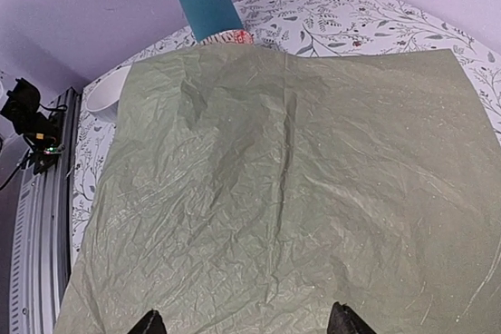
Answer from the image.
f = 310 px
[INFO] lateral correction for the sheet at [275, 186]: right
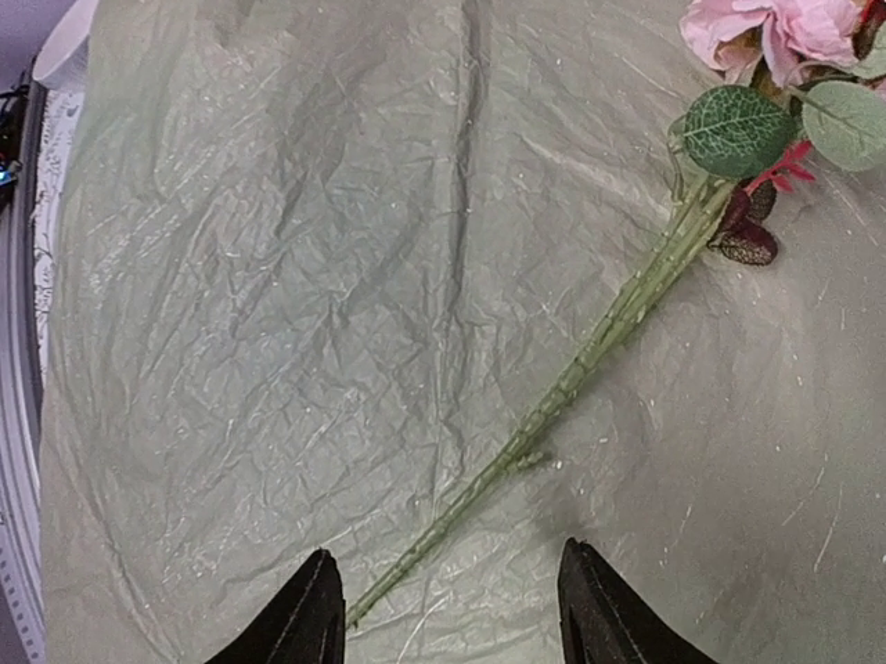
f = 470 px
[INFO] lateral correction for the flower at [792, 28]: right
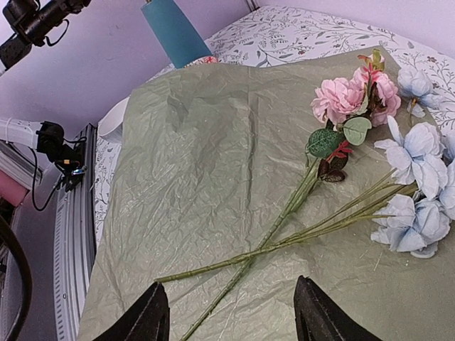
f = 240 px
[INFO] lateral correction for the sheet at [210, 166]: left
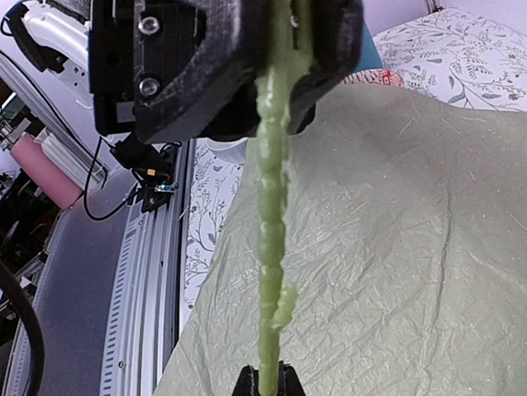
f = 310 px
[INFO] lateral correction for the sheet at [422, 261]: right
